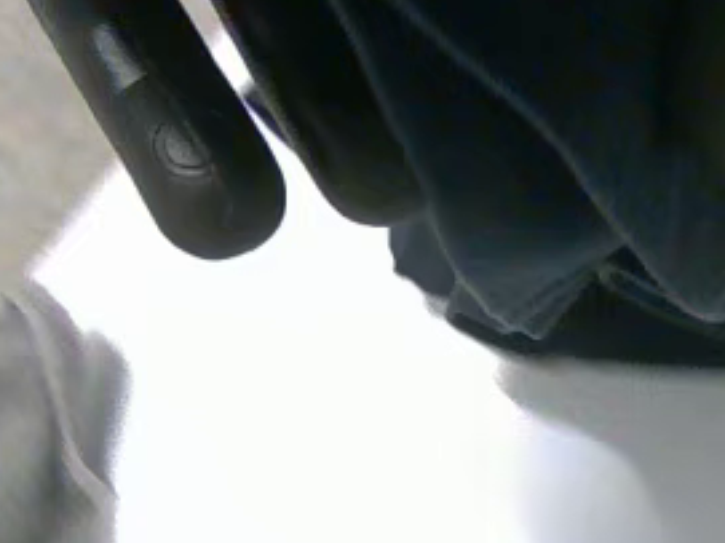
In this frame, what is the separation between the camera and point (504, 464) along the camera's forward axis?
0.28 metres

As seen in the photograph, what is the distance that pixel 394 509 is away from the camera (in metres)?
0.30

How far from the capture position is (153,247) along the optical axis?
22.81 inches

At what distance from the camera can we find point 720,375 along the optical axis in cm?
23.7

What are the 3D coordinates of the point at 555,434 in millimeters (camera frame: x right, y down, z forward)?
(50, 42, 268)

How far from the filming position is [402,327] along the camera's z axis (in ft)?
1.15

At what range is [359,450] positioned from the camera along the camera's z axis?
32.9 cm

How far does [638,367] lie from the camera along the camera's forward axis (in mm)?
258

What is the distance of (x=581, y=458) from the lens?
0.845 ft

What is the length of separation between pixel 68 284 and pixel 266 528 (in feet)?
1.17

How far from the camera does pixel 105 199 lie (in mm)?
715

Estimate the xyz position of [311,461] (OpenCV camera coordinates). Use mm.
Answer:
(-16, 61, 347)

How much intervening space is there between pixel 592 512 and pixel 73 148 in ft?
1.85

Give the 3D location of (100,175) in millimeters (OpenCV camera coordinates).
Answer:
(-177, -67, 743)
